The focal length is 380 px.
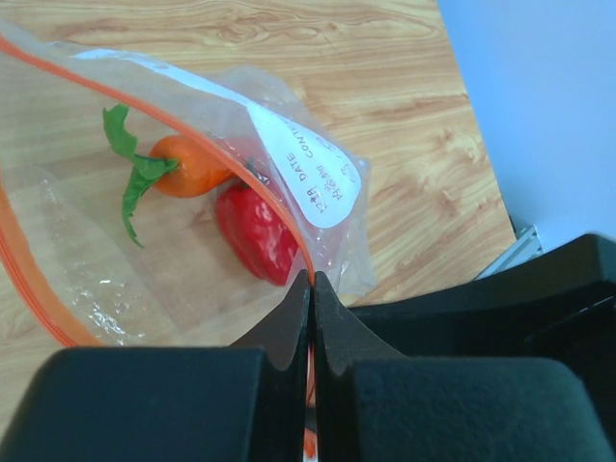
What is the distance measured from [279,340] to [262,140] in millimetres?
92

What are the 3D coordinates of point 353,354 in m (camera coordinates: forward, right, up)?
(0.073, 0.009, -0.024)

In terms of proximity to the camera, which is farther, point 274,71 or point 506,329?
point 274,71

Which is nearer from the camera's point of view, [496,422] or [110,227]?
[496,422]

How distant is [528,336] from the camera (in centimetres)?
14.8

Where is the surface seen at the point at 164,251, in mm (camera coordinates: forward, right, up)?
(289, -110, -16)

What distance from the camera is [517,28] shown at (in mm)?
587

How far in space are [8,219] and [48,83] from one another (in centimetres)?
9.9

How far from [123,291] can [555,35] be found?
2.202 ft

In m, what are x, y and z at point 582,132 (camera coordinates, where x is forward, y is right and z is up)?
(0.573, 0.428, 0.153)

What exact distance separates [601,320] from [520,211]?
0.624 metres

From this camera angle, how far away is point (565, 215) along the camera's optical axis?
24.89 inches

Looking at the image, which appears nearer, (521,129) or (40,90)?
(40,90)

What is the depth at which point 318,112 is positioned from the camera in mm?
407

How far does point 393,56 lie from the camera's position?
0.505 meters

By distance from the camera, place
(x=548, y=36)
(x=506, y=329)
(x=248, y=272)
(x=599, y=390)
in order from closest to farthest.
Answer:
(x=599, y=390)
(x=506, y=329)
(x=248, y=272)
(x=548, y=36)

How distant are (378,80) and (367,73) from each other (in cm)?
1.8

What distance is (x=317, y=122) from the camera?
404 mm

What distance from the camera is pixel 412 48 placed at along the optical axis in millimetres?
535

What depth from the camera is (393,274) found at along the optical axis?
435 mm

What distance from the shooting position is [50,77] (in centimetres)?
26.3

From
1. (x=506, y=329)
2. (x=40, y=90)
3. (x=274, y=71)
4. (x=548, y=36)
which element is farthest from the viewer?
(x=548, y=36)

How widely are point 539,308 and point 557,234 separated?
63.3 cm
